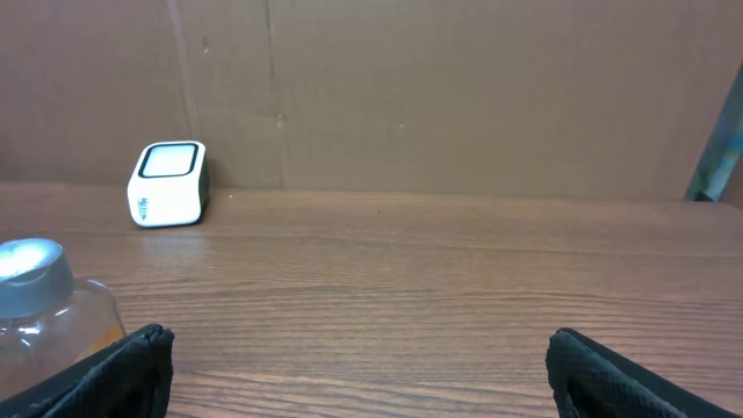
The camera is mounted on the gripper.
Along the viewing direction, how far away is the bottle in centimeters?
about 17.5cm
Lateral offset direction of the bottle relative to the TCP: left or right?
left
